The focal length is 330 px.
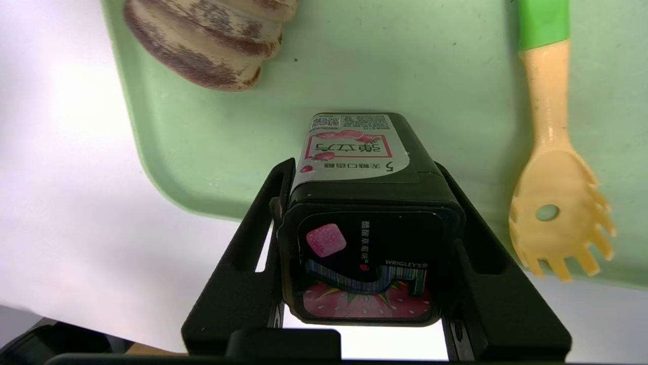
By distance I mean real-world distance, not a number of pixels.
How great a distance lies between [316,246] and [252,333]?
3.0 centimetres

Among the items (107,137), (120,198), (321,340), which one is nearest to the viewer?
(321,340)

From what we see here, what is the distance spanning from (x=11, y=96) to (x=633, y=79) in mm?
329

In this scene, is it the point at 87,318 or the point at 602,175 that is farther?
the point at 87,318

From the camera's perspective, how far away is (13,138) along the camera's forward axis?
22.4 cm

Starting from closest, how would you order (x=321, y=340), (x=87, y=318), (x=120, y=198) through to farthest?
(x=321, y=340), (x=120, y=198), (x=87, y=318)

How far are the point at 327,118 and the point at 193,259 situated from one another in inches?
5.91

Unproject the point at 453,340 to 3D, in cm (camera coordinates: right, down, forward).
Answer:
(3.4, 4.2, 8.8)

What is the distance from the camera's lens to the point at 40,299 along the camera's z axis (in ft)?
1.009

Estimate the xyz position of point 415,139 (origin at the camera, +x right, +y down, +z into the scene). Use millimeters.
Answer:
(33, -17, 123)

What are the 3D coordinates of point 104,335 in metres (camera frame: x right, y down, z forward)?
(-0.225, 0.152, 0.329)

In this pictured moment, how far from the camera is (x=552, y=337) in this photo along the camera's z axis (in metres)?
0.067

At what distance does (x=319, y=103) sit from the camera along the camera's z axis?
0.158 meters

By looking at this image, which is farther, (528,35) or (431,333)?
(431,333)

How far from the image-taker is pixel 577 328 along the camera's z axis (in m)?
0.177

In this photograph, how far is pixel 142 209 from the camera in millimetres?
221

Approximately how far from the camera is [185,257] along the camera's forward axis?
231mm

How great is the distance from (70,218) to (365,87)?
0.243m

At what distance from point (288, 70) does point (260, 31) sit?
0.033m

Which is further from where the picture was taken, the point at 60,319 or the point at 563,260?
the point at 60,319

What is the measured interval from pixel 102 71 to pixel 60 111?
4.9 centimetres

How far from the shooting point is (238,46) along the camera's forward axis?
4.82 inches

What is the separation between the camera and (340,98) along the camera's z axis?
0.508ft
